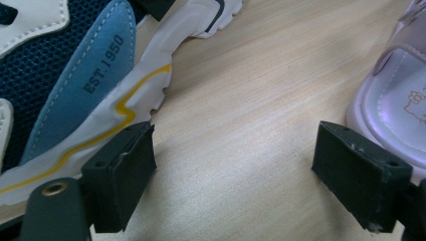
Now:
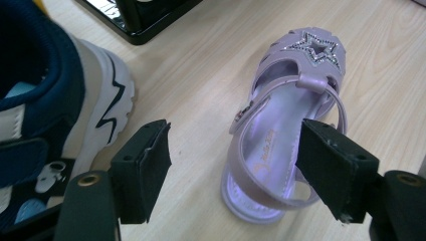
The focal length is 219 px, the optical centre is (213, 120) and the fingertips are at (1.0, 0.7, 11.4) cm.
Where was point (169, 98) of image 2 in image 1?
[284, 15]
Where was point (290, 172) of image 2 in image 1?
out of view
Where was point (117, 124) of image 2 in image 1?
[222, 14]
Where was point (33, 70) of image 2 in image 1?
out of view
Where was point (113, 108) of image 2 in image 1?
out of view
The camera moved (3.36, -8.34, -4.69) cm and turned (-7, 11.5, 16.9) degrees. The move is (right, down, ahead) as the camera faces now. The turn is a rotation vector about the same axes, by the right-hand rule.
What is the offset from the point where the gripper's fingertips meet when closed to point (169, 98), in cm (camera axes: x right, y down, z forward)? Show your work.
Same point in image 1: (284, 15)
Lens distortion: small
With the camera's turn undone = (284, 15) rotated by (7, -11.5, -16.9) degrees = (203, -27)
Shift in y = -27 − 98 = -125 px
Pixels from centre = -27 − 120 = -147 px
Depth = (focal length × move down − pixels from centre × move ahead) ÷ shift = (219 × (-8.34) − (-147) × (-4.69)) ÷ (-125) = (-1826.46 − 689.43) ÷ (-125) = -2515.89 ÷ (-125) = 20.1 cm
Right of the camera = (x − centre x) × depth ÷ focal length = (169 − 213) × 20.1 ÷ 219 = -4.0 cm
Down from the camera = (y − centre y) × depth ÷ focal length = (98 − 120) × 20.1 ÷ 219 = -2.0 cm
From the fingertips = (right, down, depth) − fingertips = (-4.0, -2.0, 20.1) − (1.0, 0.7, 11.4) = (-5.0, -2.7, 8.7) cm
Between the fingers? no
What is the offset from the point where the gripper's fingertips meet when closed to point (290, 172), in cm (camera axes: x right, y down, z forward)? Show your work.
Same point in image 1: out of view, so can't triangulate
Depth ≈ 16.1 cm
Right of the camera = (x − centre x) × depth ÷ focal length = (290 − 213) × 16.1 ÷ 219 = 5.7 cm
Down from the camera = (y − centre y) × depth ÷ focal length = (172 − 120) × 16.1 ÷ 219 = 3.8 cm
From the fingertips = (right, down, depth) − fingertips = (5.7, 3.8, 16.1) − (1.0, 0.7, 11.4) = (4.7, 3.1, 4.7) cm
Between the fingers? no
